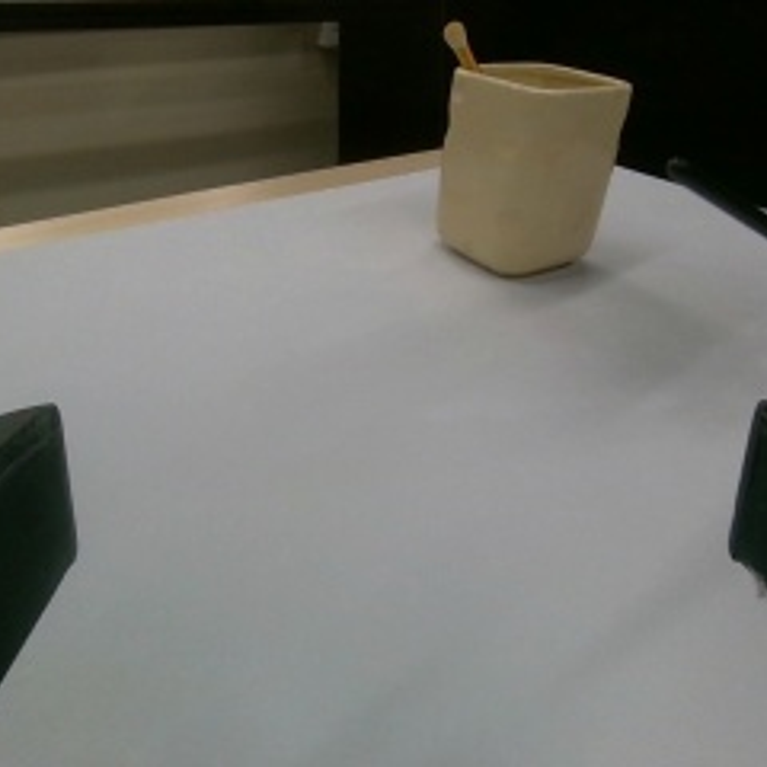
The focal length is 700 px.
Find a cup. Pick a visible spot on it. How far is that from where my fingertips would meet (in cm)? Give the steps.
Where the fingertips would meet: pixel (392, 430), depth: about 11.4 cm
Cup: pixel (538, 113), depth: about 36.8 cm
Forward = object depth - fingertip depth = 36.8 - 11.4 = 25.4 cm
Right of the fingertips: about 9.9 cm
Down from the fingertips: about -15.2 cm
Total distance = sqrt(forward^2 + right^2 + down^2) = sqrt(25.4^2 + 9.9^2 + (-15.2)^2) = 31.2 cm
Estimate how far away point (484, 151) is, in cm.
39.7
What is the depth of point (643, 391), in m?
0.326
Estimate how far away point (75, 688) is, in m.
0.186
